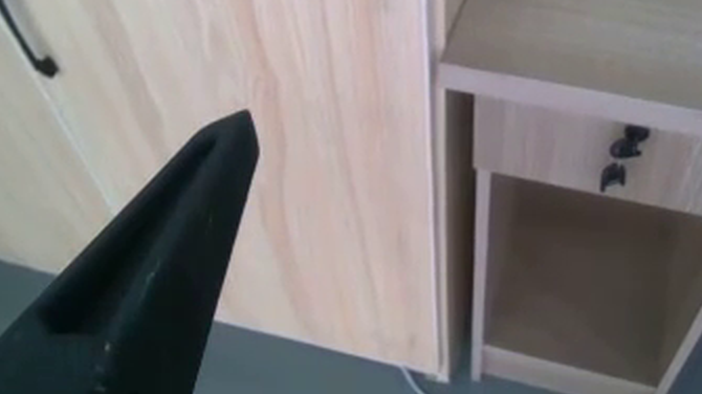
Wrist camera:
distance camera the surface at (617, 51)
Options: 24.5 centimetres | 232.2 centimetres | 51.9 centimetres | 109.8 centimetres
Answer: 51.9 centimetres
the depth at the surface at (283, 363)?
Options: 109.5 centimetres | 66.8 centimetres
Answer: 109.5 centimetres
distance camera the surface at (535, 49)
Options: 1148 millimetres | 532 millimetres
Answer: 532 millimetres
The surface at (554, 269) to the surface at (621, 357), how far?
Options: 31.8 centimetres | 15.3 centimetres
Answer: 15.3 centimetres
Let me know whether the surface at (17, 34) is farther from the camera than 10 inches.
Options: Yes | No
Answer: Yes
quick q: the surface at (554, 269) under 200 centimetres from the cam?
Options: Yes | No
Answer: Yes
